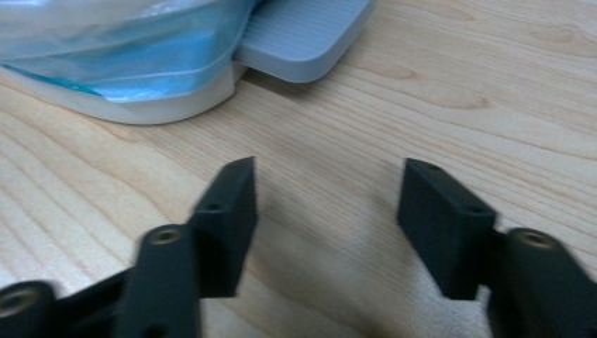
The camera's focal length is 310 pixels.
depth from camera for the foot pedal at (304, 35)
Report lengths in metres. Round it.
0.11 m.
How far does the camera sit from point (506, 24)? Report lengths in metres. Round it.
0.16 m.
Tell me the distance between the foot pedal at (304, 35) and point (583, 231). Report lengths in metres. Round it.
0.12 m.
